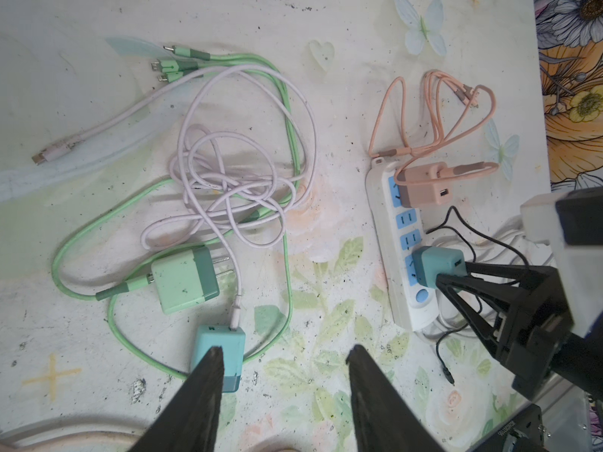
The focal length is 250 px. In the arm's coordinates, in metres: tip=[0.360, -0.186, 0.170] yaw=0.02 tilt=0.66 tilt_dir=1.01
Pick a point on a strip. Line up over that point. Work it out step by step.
Strip: at (389, 234)
Spot straight below the gripper: (222, 292)
Gap right in the image: about 0.193 m
Gap up in the image: about 0.046 m
Image right, in the arm's axes = (cos(yaw), sin(yaw)) = (cos(0.02), sin(0.02)) = (1.000, 0.020)
Image up, in the arm's axes = (-sin(yaw), cos(yaw)) = (-0.020, 1.000)
Move = gap right * image right + gap up * image up = 0.193 * (1.000, 0.020) + 0.046 * (-0.020, 1.000) = (0.192, 0.050) m
New position = tip + move = (0.360, -0.186) + (0.192, 0.050) = (0.552, -0.136) m
Distance to move = sqrt(0.192^2 + 0.050^2) = 0.198 m
Lined up before moving (within 0.02 m)? 0.198 >= 0.02, so no
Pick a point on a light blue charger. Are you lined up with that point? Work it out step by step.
Light blue charger: at (236, 344)
Spot straight below the gripper: (222, 292)
Gap right in the image: about 0.012 m
Gap up in the image: about -0.042 m
Image right, in the arm's axes = (cos(yaw), sin(yaw)) = (cos(0.02), sin(0.02)) = (1.000, 0.020)
Image up, in the arm's axes = (-sin(yaw), cos(yaw)) = (-0.020, 1.000)
Move = gap right * image right + gap up * image up = 0.012 * (1.000, 0.020) + (-0.042) * (-0.020, 1.000) = (0.013, -0.042) m
New position = tip + move = (0.360, -0.186) + (0.013, -0.042) = (0.373, -0.228) m
Distance to move = sqrt(0.013^2 + (-0.042)^2) = 0.044 m
Lined up (within 0.02 m)? 0.044 >= 0.02, so no
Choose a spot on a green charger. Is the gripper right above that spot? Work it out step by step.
Green charger: at (185, 283)
Spot straight below the gripper: (222, 292)
Gap right in the image: about -0.030 m
Gap up in the image: about 0.009 m
Image right, in the arm's axes = (cos(yaw), sin(yaw)) = (cos(0.02), sin(0.02)) = (1.000, 0.020)
Image up, in the arm's axes = (-sin(yaw), cos(yaw)) = (-0.020, 1.000)
Move = gap right * image right + gap up * image up = -0.030 * (1.000, 0.020) + 0.009 * (-0.020, 1.000) = (-0.030, 0.008) m
New position = tip + move = (0.360, -0.186) + (-0.030, 0.008) = (0.330, -0.178) m
Distance to move = sqrt((-0.030)^2 + 0.008^2) = 0.031 m
Lined up (within 0.02 m)? 0.031 >= 0.02, so no
